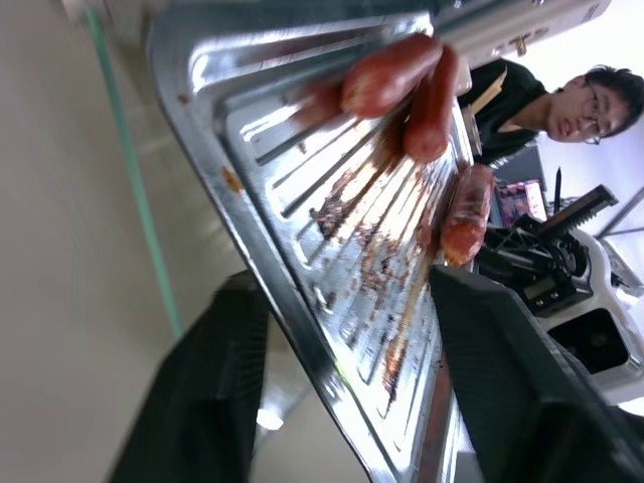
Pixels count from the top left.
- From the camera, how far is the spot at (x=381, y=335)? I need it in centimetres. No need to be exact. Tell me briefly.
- The camera sees the spot at (x=381, y=335) at a depth of 13 centimetres.
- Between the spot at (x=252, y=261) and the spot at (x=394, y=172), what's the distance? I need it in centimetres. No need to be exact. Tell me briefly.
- Between the spot at (x=252, y=261) and the spot at (x=394, y=172), the distance is 11 centimetres.
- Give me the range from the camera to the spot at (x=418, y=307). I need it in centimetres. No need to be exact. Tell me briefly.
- The distance from the camera to the spot at (x=418, y=307) is 16 centimetres.
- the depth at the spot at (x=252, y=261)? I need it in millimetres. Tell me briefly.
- The distance between the lens and the spot at (x=252, y=261) is 78 millimetres.
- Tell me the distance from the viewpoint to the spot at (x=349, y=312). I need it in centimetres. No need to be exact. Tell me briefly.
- The estimated depth of the spot at (x=349, y=312) from the camera is 12 centimetres.
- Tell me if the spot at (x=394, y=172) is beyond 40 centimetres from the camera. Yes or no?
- No
